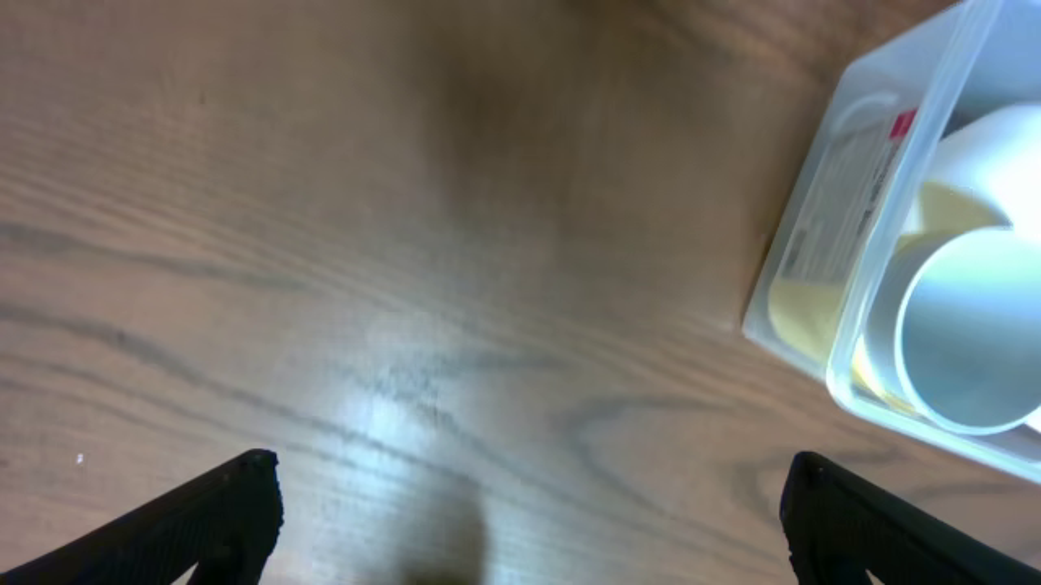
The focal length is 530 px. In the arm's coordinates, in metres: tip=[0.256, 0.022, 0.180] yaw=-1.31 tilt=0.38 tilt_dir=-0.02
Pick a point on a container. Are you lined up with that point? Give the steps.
Container: at (955, 70)
Going straight down, the gripper lands at: (481, 327)
Gap right in the picture ≈ 0.169 m
Gap up in the picture ≈ 0.109 m
Picture right, in the arm's axes = (cos(yaw), sin(yaw)) = (cos(-1.31), sin(-1.31)) = (0.258, -0.966)
Picture up, in the arm's axes = (-sin(yaw), cos(yaw)) = (0.966, 0.258)
Move = gap right · picture right + gap up · picture up = 0.169 · (0.258, -0.966) + 0.109 · (0.966, 0.258) = (0.149, -0.135) m
Goal = tip + move = (0.256, 0.022) + (0.149, -0.135) = (0.405, -0.113) m
Length of the move = √(0.149² + (-0.135)²) = 0.201 m
Lined up (within 0.02 m)? 0.201 ≥ 0.02, so no
